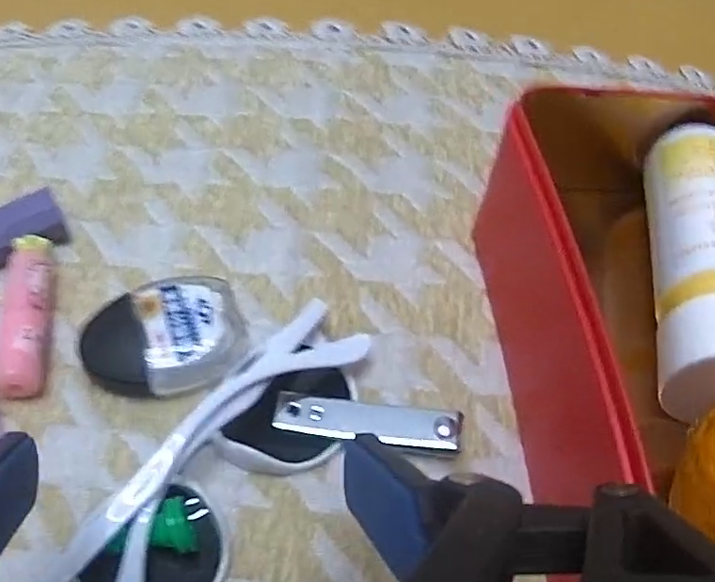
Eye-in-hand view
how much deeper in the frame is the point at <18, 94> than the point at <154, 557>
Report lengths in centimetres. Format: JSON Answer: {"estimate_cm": 12.0}
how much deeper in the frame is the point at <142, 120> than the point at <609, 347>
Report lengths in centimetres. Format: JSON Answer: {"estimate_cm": 12.5}
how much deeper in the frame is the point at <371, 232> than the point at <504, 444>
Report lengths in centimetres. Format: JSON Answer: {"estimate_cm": 4.6}
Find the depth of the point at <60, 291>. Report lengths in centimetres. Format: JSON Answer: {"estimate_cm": 23.6}
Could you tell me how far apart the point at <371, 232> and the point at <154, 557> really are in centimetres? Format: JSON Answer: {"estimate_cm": 14.4}
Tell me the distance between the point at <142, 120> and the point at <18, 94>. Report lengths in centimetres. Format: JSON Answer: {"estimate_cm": 6.9}
